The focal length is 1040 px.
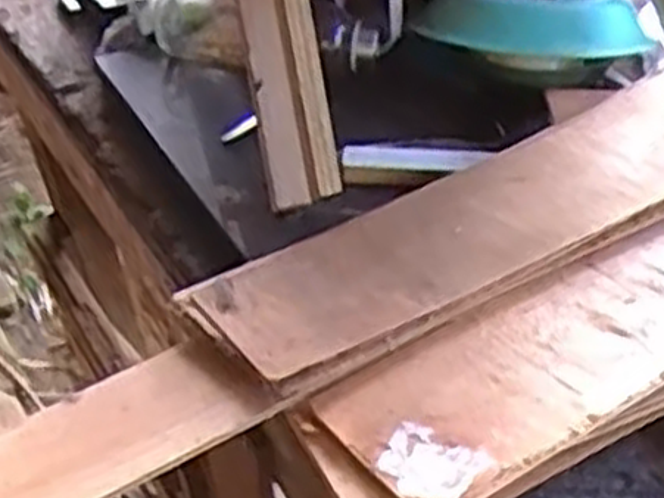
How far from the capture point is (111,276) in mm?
1488

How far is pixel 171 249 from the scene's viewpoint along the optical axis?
0.81m

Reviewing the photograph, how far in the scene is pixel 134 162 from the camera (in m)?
0.93

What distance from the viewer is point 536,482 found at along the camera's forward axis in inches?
22.47

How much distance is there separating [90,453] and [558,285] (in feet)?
1.01

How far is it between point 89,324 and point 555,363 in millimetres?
814

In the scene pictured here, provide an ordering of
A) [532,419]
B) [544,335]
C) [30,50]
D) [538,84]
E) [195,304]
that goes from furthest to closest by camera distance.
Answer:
[30,50], [538,84], [195,304], [544,335], [532,419]

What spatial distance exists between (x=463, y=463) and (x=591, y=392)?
0.09 m

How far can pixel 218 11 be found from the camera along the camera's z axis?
987 mm

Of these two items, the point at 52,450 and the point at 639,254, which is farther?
the point at 639,254

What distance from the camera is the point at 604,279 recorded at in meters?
0.67

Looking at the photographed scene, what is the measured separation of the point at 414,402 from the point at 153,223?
1.050ft

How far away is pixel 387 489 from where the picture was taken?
0.54 m

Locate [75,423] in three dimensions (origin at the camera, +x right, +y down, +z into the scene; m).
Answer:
(-0.151, 0.105, 0.634)

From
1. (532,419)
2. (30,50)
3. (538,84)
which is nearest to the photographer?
(532,419)

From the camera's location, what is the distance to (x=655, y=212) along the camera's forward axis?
2.319ft

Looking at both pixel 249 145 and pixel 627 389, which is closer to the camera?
pixel 627 389

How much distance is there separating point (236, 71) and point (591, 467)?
1.741 ft

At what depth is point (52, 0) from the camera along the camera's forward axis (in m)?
1.13

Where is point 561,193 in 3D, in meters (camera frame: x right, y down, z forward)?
(0.162, -0.039, 0.726)

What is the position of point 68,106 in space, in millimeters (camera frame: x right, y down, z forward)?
(-231, -124, 970)

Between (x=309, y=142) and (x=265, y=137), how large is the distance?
58mm
